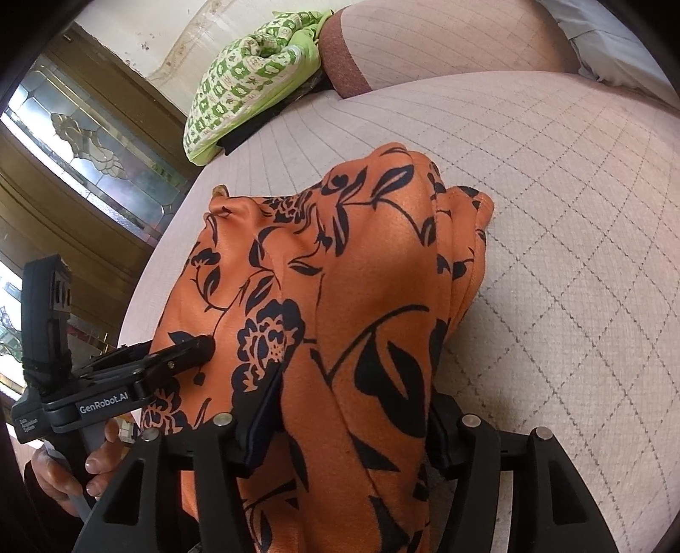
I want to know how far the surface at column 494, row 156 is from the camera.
It's 0.175m away.
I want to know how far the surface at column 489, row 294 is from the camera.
It's 0.134m away.
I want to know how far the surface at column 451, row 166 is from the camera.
It's 0.193m away.
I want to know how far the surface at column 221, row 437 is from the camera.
It's 0.066m away.
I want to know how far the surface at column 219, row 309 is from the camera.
It's 0.175m away.
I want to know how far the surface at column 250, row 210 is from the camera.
It's 0.190m away.
